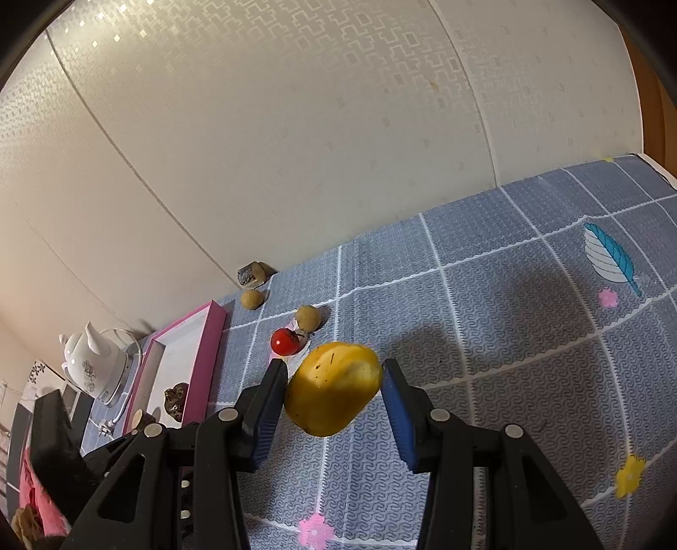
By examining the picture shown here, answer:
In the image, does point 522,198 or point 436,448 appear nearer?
point 436,448

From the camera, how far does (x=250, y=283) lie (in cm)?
33.9

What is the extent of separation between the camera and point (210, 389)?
26.7cm

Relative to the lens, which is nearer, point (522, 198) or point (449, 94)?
point (449, 94)

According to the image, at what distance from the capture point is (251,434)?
0.07 metres

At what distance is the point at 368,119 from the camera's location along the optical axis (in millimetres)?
213

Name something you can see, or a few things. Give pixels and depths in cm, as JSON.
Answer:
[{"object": "yellow fruit", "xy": [333, 387], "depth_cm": 9.9}]

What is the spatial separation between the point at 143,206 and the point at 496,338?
43.4 centimetres

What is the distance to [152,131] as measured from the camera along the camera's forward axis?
20.9 centimetres

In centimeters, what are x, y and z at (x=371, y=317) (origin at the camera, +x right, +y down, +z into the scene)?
(3.3, 1.9, 22.0)

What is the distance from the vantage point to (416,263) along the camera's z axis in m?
0.24

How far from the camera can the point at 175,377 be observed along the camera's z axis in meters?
0.32

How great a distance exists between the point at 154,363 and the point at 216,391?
8.35 inches

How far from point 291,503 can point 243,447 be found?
0.13 m

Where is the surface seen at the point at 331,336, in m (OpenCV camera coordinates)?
(-0.001, 0.037, 0.232)

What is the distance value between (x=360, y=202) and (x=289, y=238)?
10.3cm

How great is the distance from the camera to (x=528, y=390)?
4.64 inches

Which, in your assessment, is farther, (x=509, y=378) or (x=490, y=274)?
(x=490, y=274)
